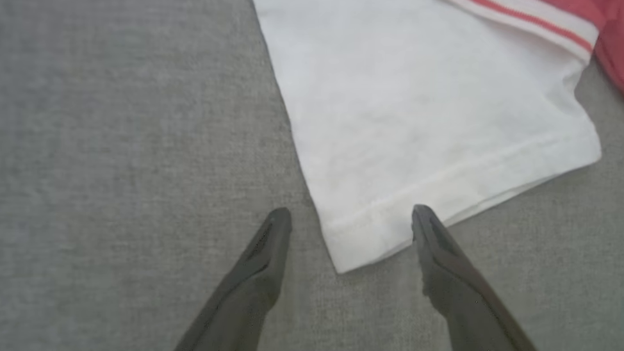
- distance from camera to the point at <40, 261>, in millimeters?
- Approximately 90 mm.
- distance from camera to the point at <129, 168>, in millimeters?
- I'd say 97 mm.
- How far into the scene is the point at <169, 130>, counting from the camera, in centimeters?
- I'd say 10.1 cm.
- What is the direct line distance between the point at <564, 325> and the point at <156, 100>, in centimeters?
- Roughly 18.5 cm in a straight line.
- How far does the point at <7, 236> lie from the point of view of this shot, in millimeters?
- Somewhere near 89 mm.
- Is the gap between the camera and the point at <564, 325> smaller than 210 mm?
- yes
